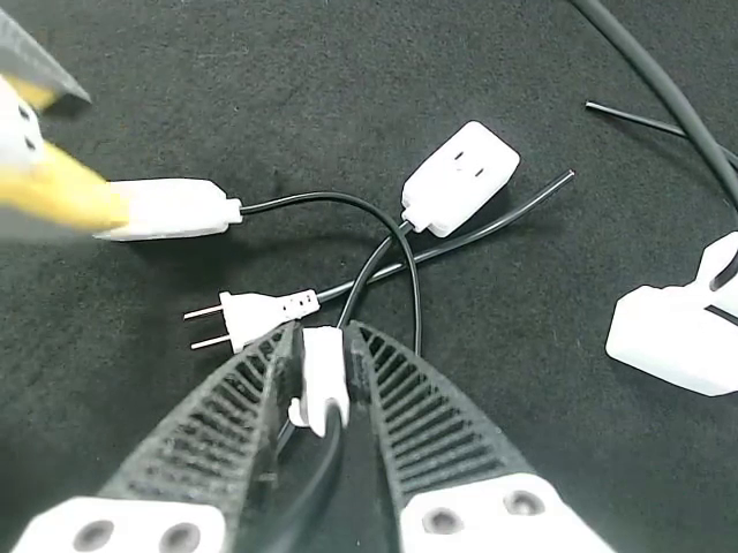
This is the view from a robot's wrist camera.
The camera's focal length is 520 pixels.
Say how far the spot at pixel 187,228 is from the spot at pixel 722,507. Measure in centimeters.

23.5 cm

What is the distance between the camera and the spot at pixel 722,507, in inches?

8.0 in

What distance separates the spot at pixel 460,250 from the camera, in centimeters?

23.6 cm

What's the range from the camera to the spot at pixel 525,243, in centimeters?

24.0 cm

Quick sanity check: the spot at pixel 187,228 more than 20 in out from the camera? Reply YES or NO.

NO

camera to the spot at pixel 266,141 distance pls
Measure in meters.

0.249 m

